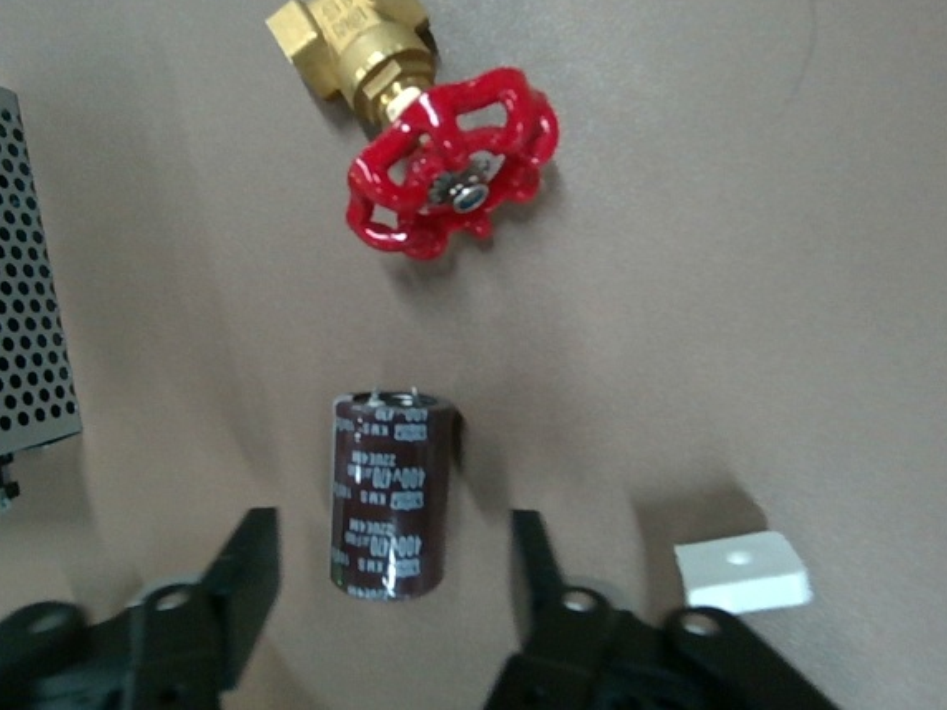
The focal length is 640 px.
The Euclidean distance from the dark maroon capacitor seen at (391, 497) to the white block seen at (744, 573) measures 81 mm.
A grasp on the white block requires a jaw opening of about 26 mm.
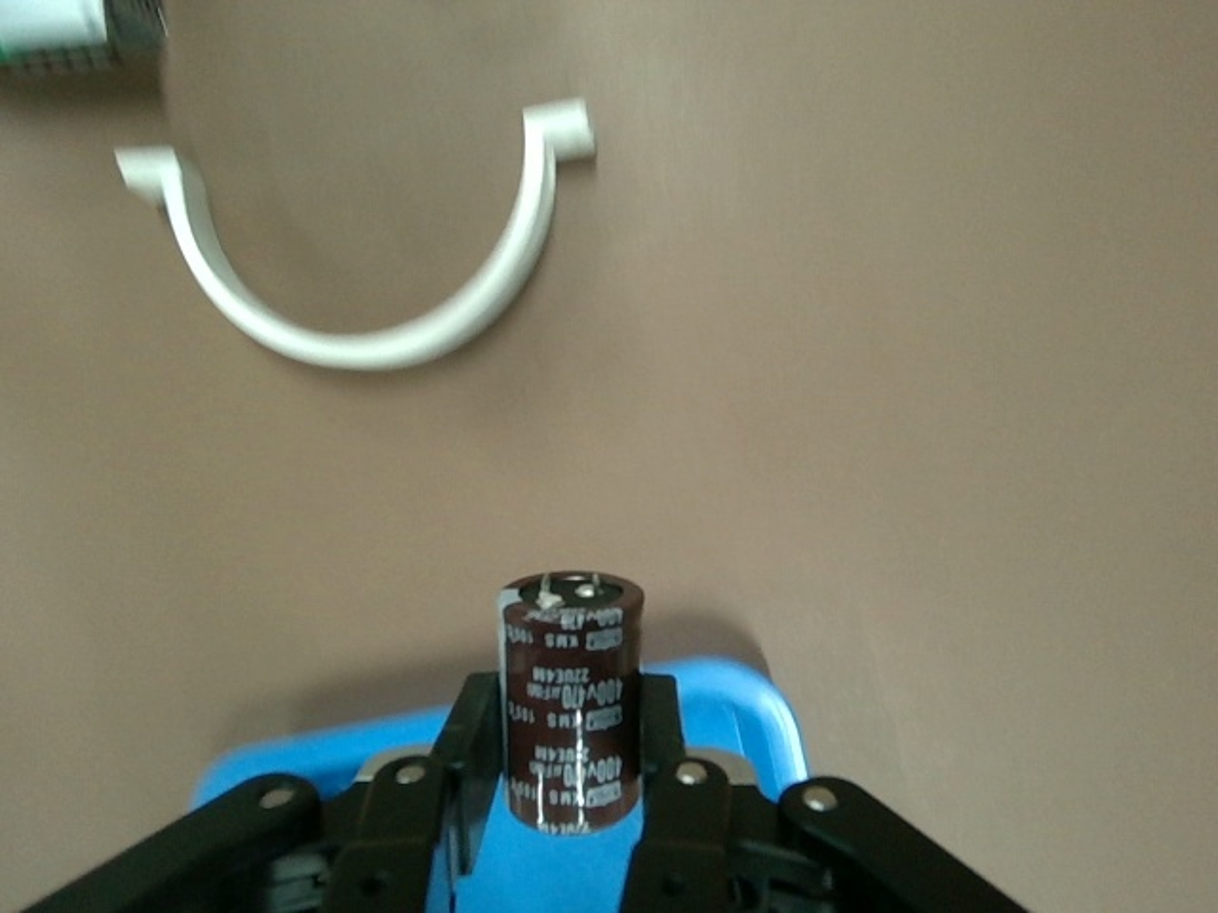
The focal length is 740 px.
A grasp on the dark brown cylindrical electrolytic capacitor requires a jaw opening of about 26 mm.
